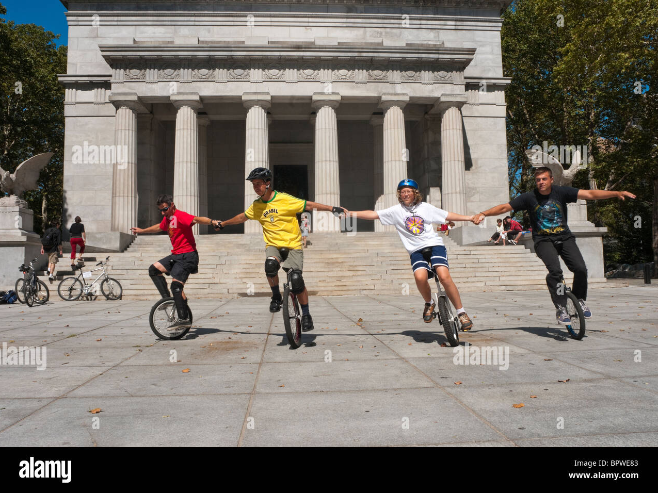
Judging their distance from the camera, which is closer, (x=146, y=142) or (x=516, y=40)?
(x=146, y=142)

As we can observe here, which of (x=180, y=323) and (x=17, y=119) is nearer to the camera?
(x=180, y=323)

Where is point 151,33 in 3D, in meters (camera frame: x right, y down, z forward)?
(-11.29, -13.54, 30.92)

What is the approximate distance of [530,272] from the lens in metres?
19.1

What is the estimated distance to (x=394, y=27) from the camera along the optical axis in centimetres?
3168

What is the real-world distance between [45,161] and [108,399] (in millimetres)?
19911

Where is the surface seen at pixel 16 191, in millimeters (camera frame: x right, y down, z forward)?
(-12955, -2275, 20134)

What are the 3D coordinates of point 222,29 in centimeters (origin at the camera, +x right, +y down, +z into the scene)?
(-683, -1391, 3109)

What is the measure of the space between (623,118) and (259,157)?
82.4 feet

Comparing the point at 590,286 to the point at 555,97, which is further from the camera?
the point at 555,97

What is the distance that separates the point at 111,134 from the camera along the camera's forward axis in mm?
29009

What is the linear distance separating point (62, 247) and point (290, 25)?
66.5 ft

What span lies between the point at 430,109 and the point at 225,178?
14826 millimetres

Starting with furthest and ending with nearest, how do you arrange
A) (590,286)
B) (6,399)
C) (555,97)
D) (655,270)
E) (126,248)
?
(555,97) > (655,270) > (126,248) > (590,286) > (6,399)

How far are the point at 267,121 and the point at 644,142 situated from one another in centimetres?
2313

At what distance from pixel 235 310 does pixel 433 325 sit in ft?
17.9

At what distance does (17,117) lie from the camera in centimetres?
3764

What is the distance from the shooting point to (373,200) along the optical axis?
3456cm

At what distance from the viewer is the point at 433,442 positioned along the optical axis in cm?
286

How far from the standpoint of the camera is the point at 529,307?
1103cm

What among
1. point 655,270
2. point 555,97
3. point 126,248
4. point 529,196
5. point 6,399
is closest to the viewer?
point 6,399

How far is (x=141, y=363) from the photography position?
5526mm
